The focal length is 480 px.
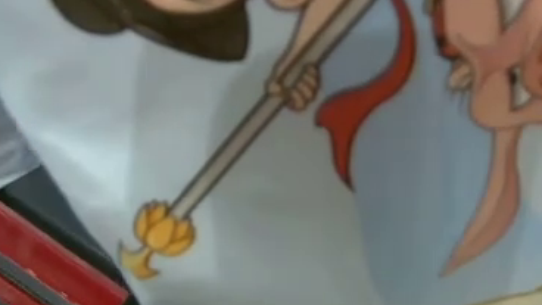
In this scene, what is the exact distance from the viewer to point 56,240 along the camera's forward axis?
1.127 feet

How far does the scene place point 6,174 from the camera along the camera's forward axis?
352mm

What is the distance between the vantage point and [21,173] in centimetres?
36.2

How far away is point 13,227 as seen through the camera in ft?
1.14

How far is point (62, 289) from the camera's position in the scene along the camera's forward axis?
1.142ft

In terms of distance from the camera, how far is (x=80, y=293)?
34.2 cm
